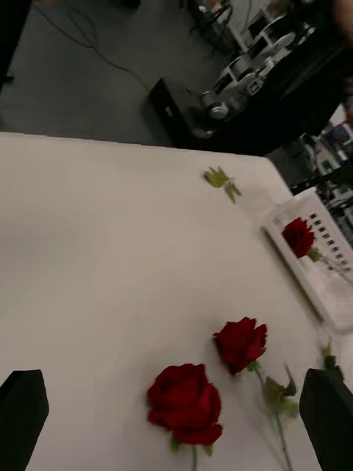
Query: need width of the red rose at column 187, row 402
A: 133 mm
B: 81 mm
Result: B
Query: depth check: the bloom at column 298, row 234 vs the red rose at column 187, row 402, which is farther
A: the red rose
B: the bloom
Result: B
